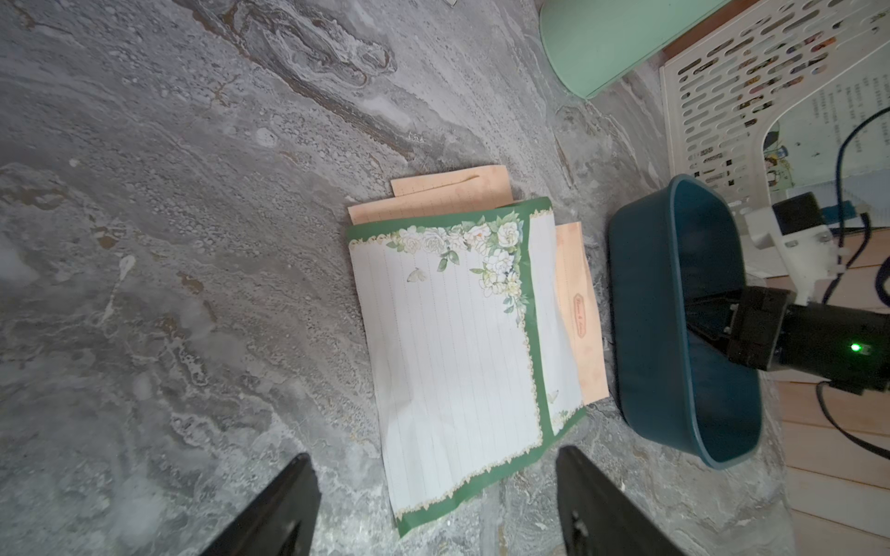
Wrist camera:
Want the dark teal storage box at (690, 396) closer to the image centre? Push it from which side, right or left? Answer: Right
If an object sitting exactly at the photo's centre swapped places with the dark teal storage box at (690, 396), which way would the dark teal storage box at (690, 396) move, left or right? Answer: Left
